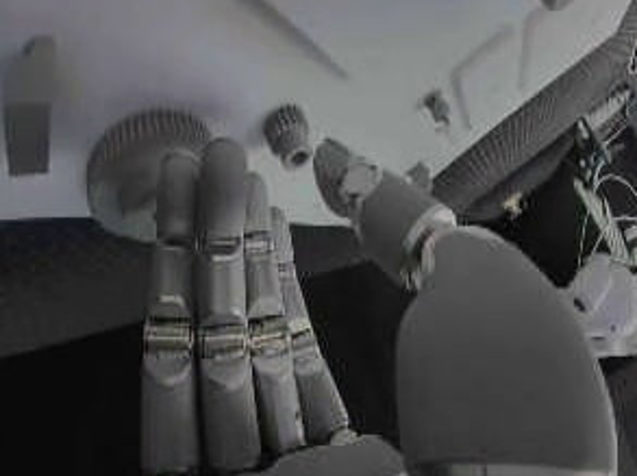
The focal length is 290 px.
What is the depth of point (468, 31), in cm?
13.9
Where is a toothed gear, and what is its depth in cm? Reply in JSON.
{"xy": [127, 151], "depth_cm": 8.4}
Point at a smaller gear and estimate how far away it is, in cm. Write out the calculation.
Location: (290, 131)
Opposite edges: (266, 140), (310, 134)
Size in the image = sqrt((310 - 266)^2 + (140 - 134)^2) = 44 px
True size: about 2.1 cm
Distance = focal length * true size / size in the image = 290 * 2.1 / 44 = 13.8 cm
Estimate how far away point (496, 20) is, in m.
0.14
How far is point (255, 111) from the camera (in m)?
0.12
